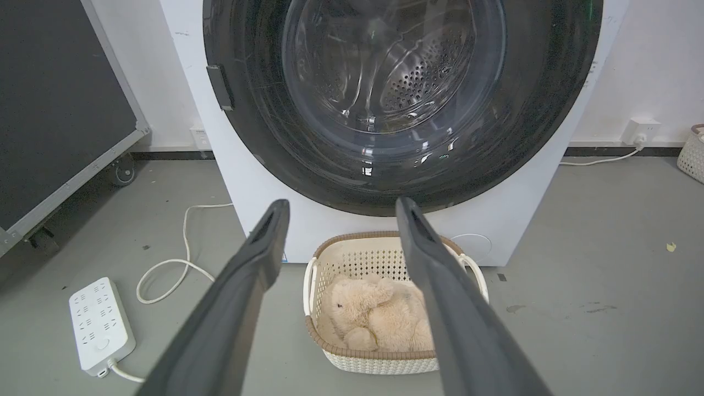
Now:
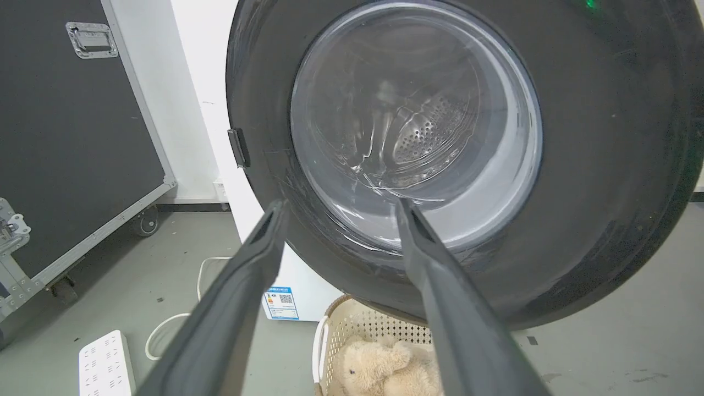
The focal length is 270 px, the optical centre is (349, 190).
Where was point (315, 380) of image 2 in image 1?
[306, 314]
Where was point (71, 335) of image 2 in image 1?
[58, 283]
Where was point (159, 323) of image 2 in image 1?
[147, 269]
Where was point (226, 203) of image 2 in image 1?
[207, 151]
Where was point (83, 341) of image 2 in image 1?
[71, 289]
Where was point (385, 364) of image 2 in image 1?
[370, 298]
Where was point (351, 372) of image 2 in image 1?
[338, 305]
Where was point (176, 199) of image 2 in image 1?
[151, 147]
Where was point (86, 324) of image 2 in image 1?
[72, 272]
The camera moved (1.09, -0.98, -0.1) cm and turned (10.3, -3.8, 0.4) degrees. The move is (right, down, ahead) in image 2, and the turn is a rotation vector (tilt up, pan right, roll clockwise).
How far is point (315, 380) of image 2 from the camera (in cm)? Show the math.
Match in image 1: (306, 314)
Lens distortion: small
Corrected for the turn = (306, 314) rotated by (-10.3, 3.8, -0.4) degrees = (322, 378)
Disparity in x = 322 - 315 = 7 px, too small to triangulate
Depth ~ 39.9 cm
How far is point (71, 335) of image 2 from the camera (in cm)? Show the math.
Match in image 1: (58, 283)
Lens distortion: too large to triangulate
Depth ~ 69.4 cm
